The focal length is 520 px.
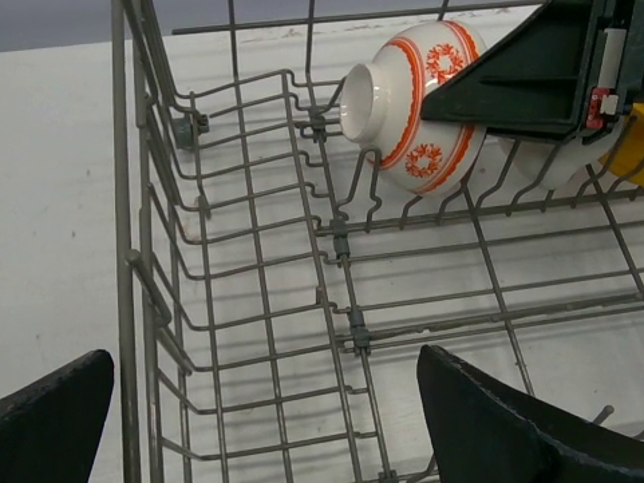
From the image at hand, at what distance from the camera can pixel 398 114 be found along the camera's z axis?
0.307 meters

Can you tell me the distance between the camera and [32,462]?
0.095m

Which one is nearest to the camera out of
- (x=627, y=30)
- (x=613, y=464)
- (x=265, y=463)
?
(x=613, y=464)

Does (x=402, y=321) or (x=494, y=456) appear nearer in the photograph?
(x=494, y=456)

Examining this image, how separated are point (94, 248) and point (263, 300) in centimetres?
14.6

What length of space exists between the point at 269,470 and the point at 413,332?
0.139 m

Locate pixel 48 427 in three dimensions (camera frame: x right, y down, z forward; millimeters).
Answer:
(-56, 38, 102)

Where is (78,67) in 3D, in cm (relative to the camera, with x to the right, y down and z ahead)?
(-23.0, -16.4, 48.7)

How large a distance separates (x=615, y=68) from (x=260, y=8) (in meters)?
0.367

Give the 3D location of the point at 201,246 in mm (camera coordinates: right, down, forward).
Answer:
(-96, 5, 412)

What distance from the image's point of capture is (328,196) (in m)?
0.430

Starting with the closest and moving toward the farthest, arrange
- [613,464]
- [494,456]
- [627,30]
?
[613,464], [494,456], [627,30]

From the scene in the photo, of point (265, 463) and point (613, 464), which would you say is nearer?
point (613, 464)

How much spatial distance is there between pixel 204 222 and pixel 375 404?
0.192 meters

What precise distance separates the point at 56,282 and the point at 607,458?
1.340 ft

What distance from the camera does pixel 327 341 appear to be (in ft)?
1.256

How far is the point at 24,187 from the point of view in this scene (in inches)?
16.98

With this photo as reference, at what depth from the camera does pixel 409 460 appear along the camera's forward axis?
1.151 feet

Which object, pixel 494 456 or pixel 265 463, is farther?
pixel 265 463

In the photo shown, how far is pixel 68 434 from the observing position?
0.366ft

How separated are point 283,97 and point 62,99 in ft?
0.666

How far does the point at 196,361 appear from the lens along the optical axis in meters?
0.372

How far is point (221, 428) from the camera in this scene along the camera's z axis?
1.111ft
